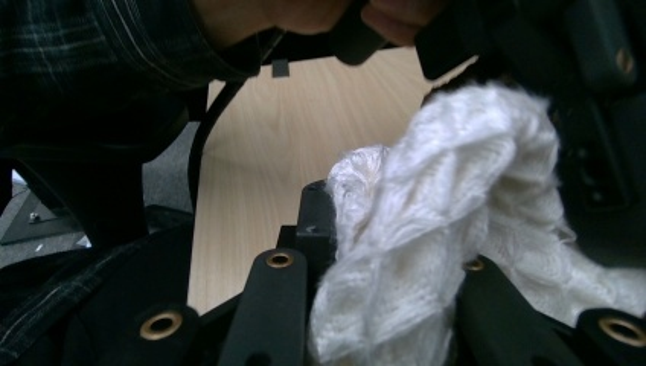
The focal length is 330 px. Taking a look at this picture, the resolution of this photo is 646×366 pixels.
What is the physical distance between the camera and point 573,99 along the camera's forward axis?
7.4cm

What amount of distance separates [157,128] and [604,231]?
28.5 centimetres

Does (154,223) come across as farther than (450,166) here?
Yes

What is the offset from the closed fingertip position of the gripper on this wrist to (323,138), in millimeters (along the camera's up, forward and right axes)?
(48, 191, -8)

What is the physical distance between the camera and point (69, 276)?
25.9 centimetres

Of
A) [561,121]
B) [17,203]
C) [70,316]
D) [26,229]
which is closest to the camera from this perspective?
[561,121]

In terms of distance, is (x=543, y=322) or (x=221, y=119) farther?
(x=221, y=119)

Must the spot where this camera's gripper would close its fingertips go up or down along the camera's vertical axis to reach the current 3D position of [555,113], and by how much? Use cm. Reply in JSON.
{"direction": "up", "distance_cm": 2.3}

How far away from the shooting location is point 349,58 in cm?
16.0

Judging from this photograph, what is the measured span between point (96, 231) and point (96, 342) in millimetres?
176

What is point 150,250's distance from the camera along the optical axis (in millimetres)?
284

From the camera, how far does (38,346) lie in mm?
214

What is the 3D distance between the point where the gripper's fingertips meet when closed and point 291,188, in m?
0.149

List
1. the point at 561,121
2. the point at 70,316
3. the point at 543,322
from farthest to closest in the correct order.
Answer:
the point at 70,316, the point at 561,121, the point at 543,322

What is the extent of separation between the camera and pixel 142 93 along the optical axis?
20.8 centimetres

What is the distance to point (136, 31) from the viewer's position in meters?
0.160

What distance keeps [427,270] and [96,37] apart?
0.195 m

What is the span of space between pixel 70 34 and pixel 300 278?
19.0cm

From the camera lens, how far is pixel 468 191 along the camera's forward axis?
0.061 m

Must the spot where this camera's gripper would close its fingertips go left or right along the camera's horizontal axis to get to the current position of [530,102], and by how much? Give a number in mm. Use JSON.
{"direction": "right", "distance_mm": 39}

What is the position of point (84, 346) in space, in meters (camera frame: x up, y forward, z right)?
(-0.109, 0.219, -0.159)

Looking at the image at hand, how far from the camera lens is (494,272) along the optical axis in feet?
0.236

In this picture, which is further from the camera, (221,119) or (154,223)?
(154,223)

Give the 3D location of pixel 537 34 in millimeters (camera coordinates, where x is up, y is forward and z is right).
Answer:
(29, 65, 42)

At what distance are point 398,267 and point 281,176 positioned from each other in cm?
21.4

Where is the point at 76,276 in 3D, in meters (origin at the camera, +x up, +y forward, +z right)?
(-0.072, 0.254, -0.190)

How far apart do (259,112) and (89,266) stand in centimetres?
20.3
